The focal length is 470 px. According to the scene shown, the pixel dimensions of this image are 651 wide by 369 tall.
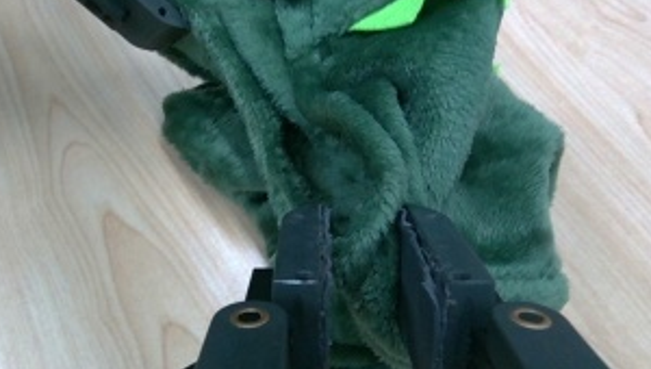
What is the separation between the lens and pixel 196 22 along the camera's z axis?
15.6 centimetres

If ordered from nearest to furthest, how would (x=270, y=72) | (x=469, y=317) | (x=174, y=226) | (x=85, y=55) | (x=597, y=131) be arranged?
(x=469, y=317) → (x=270, y=72) → (x=174, y=226) → (x=597, y=131) → (x=85, y=55)

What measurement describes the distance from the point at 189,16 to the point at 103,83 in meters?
0.097

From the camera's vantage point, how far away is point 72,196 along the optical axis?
201 millimetres

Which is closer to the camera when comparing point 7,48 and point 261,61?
point 261,61

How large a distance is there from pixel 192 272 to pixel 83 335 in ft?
0.148

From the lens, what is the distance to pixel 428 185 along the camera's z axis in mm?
108

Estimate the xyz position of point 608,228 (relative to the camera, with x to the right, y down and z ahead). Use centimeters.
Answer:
(11.8, 1.9, 19.6)

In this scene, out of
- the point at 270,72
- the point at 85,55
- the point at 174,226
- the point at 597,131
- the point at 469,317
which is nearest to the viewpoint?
the point at 469,317

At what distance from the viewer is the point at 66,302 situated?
17.7 centimetres

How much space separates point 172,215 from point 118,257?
2.7cm

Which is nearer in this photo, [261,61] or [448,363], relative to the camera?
[448,363]

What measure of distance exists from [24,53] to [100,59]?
0.041 m

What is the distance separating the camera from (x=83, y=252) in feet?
0.616

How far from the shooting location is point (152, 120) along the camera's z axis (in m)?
0.221

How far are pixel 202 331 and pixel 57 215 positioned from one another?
82mm

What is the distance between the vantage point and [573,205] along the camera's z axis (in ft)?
0.660

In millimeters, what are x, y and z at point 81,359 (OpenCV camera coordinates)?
(-89, 64, 167)

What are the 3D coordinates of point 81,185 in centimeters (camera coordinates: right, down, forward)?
(-10.6, 0.1, 20.3)

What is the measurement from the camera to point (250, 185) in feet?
0.569

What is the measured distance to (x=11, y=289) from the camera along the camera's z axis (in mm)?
180

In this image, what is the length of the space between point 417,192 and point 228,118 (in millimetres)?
101

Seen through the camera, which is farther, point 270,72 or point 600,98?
point 600,98
